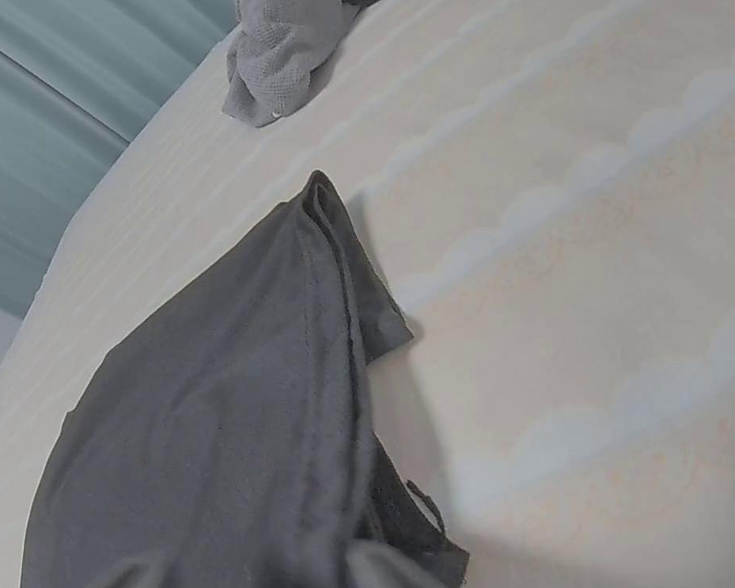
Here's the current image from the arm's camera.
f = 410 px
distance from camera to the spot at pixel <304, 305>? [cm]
I'd say 17.8 centimeters.
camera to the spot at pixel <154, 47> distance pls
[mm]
Close to 1232 millimeters.
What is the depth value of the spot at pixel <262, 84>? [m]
Approximately 0.321 meters.
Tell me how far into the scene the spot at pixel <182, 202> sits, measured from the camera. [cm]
I'd estimate 40.8 centimeters.
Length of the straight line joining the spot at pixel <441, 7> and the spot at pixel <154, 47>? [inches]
55.6 inches
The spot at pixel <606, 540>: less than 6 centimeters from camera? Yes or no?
no
